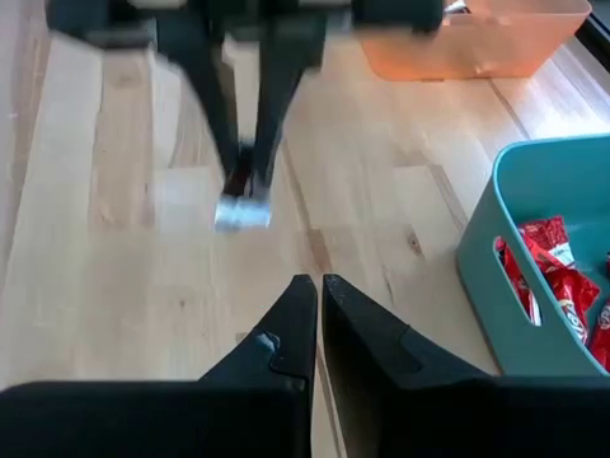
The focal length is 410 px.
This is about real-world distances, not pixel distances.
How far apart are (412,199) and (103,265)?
0.215 m

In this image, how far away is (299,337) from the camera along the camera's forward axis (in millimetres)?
72

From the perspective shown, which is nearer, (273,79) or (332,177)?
(273,79)

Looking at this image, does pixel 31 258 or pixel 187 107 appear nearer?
pixel 31 258

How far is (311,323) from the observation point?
0.258 ft

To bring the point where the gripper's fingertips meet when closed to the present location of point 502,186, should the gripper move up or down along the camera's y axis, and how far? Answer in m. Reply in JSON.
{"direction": "up", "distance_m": 0.043}

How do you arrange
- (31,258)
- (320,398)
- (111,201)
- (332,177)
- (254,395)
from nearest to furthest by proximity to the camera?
(254,395) → (320,398) → (31,258) → (111,201) → (332,177)

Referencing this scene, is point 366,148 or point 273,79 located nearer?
point 273,79

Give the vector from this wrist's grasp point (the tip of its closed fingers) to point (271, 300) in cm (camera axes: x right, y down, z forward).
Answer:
(-2.6, 2.6, 14.1)

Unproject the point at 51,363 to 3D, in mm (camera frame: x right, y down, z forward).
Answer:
(-136, 72, 215)

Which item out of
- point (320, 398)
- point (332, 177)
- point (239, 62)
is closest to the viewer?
point (320, 398)

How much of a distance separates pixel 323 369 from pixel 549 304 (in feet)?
0.385

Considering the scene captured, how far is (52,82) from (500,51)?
1.263ft

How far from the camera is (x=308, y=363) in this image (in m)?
0.064

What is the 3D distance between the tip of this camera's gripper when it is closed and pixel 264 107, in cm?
12.3

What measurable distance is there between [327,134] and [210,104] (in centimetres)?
14.7

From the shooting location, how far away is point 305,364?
63 mm

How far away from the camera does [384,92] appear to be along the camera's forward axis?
1.215ft

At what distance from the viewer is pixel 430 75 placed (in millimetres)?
381

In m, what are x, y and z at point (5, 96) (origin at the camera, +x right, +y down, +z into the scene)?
(-0.237, -0.105, 0.314)

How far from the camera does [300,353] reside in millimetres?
67

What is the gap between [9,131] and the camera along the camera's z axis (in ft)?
0.971

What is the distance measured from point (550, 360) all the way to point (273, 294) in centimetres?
14.7

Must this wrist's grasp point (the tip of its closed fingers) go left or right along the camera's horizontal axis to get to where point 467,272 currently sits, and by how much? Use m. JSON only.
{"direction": "right", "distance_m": 0.095}

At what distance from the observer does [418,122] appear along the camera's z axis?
0.353m

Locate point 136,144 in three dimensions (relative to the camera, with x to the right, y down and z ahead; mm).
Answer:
(-126, -63, 303)

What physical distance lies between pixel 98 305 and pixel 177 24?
0.159 metres
